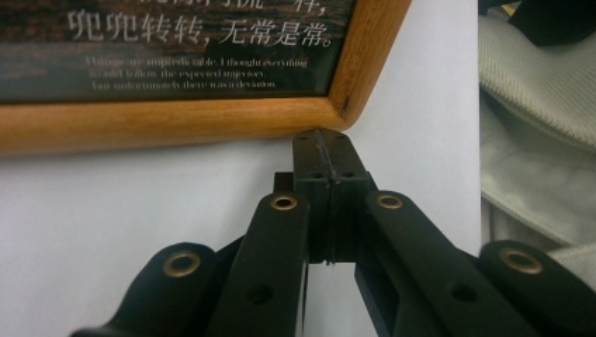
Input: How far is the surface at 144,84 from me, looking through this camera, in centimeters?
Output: 9.3 cm
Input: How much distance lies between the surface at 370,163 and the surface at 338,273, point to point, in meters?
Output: 0.044 m
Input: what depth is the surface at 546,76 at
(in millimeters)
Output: 193 mm
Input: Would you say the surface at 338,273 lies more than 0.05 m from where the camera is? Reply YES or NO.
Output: YES
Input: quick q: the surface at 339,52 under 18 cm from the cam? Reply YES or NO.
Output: YES
